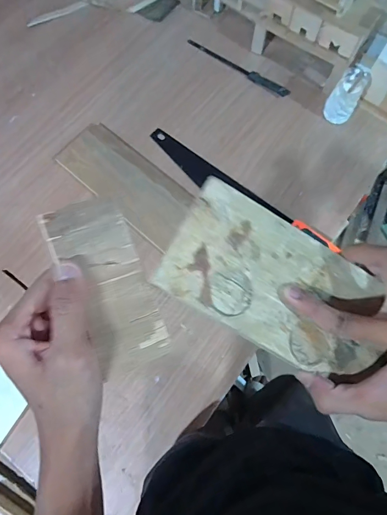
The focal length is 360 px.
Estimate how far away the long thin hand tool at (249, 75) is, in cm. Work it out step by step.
Opposite edges: (187, 40), (287, 95)
Real span parallel to the image plane ≈ 28.5 cm
Span in pixels = √((287 - 187)² + (95 - 40)²) = 114 px
Depth = focal length × real span / span in pixels = 360 × 28.5 / 114 = 90.0 cm
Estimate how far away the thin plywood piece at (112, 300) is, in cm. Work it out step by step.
Opposite edges: (74, 203), (137, 363)
Real span parallel to the image plane ≈ 12.1 cm
Span in pixels = √((137 - 74)² + (363 - 203)²) = 172 px
Depth = focal length × real span / span in pixels = 360 × 12.1 / 172 = 25.3 cm
